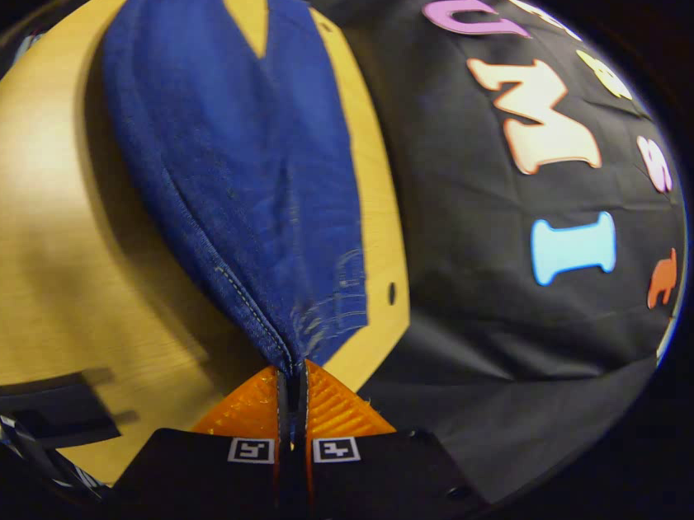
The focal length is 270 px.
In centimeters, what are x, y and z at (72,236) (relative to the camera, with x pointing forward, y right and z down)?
(9.3, -16.2, -1.5)

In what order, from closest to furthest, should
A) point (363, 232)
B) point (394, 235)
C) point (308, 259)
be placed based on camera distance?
point (308, 259)
point (363, 232)
point (394, 235)

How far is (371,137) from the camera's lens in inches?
23.63

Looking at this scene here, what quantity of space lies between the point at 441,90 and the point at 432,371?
2.946 ft

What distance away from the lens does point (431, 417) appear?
2.049 ft

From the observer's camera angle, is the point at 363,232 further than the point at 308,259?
Yes

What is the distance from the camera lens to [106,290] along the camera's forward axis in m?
0.11

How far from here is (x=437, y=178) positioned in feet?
2.02

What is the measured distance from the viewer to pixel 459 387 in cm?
68.1

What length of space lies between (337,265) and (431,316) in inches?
18.38

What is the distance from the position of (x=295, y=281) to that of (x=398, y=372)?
2.130 feet

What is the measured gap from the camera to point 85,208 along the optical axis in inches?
3.93

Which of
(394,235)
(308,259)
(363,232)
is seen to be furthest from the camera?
(394,235)

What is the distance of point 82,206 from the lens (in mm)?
98

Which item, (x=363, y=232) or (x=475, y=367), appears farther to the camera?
(x=475, y=367)

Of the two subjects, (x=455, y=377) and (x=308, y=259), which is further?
(x=455, y=377)

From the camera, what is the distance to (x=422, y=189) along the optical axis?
646 mm

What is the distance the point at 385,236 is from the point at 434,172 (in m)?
0.24

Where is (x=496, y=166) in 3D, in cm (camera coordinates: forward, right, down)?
(52.6, 37.2, -24.5)

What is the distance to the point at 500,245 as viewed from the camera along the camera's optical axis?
0.56 metres

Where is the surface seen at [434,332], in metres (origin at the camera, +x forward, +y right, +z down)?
(0.721, 0.264, 0.237)

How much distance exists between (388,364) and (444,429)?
317 millimetres

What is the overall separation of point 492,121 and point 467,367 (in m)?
0.75
